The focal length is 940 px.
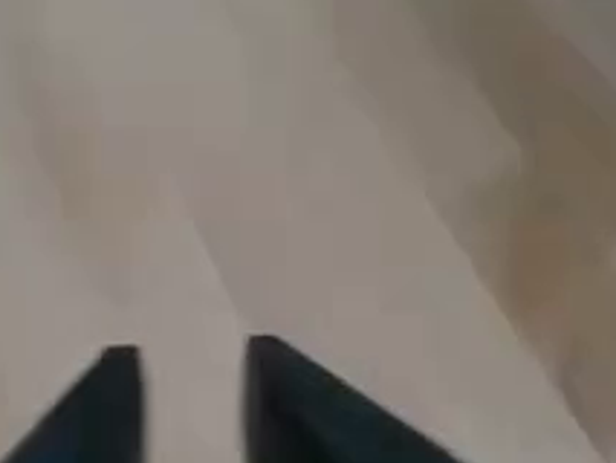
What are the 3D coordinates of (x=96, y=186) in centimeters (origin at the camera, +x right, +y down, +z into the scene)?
(-8.9, -1.9, 38.9)

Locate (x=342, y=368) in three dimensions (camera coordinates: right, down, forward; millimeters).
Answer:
(11, 51, 359)

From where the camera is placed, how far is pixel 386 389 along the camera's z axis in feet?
1.170

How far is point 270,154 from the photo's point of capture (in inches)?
15.88

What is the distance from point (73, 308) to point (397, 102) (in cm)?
16.6

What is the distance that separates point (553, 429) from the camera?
35.6 cm

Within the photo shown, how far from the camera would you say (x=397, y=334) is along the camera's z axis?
0.368 metres

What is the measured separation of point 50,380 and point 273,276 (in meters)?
0.096

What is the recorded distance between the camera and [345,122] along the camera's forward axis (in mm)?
415

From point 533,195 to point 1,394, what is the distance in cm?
22.5

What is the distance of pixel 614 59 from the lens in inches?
17.39

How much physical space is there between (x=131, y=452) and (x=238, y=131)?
337 millimetres

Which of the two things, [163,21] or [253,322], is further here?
[163,21]

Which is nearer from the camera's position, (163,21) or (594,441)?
(594,441)

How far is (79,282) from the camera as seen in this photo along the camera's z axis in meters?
0.366

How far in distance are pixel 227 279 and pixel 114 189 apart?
0.063 m

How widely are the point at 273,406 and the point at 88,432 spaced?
2.0 centimetres

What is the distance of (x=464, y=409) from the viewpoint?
1.168 feet

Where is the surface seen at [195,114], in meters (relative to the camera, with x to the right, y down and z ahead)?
(-0.050, -0.051, 0.411)

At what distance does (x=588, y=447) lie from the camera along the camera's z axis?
0.354 metres

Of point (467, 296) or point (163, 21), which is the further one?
point (163, 21)
